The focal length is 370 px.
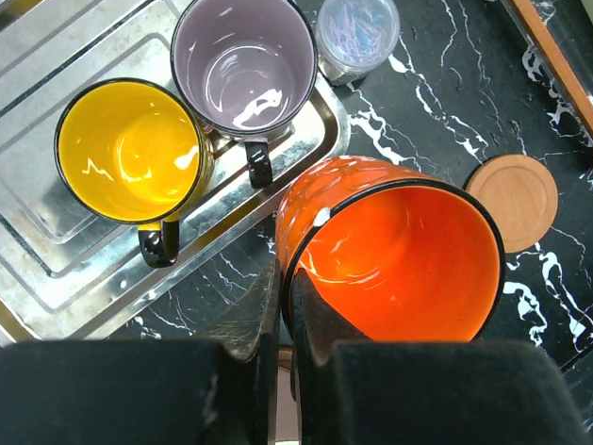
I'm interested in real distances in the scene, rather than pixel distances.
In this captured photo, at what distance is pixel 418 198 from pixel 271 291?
3.88 inches

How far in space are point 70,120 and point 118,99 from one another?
3.2 centimetres

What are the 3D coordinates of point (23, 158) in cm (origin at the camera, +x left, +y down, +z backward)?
(22.3, -5.2, -29.6)

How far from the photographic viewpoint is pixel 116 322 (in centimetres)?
31.0

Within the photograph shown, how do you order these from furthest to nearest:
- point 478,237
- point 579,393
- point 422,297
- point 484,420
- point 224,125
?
point 579,393 → point 224,125 → point 422,297 → point 478,237 → point 484,420

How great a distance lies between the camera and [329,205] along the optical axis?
0.134m

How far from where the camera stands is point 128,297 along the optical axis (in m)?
0.315

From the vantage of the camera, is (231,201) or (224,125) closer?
(224,125)

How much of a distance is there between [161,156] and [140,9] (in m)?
0.118

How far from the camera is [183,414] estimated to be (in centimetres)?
3.0

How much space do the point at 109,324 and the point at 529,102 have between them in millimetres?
419

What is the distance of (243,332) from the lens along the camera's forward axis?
0.079 meters

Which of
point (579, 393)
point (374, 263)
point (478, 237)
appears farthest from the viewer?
point (579, 393)

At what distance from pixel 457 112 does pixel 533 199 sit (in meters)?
0.107

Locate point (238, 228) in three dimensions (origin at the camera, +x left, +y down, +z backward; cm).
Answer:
(4.9, 0.5, -31.3)

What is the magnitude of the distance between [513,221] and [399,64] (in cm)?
17.5

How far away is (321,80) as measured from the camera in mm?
304

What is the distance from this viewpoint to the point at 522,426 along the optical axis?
0.029 meters

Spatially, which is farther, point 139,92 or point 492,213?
point 492,213

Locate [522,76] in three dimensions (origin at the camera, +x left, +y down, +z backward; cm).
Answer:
(-20.2, -13.0, -33.1)

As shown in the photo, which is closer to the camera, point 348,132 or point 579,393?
point 348,132

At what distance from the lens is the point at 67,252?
12.11 inches

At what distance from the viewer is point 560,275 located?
35.8 centimetres
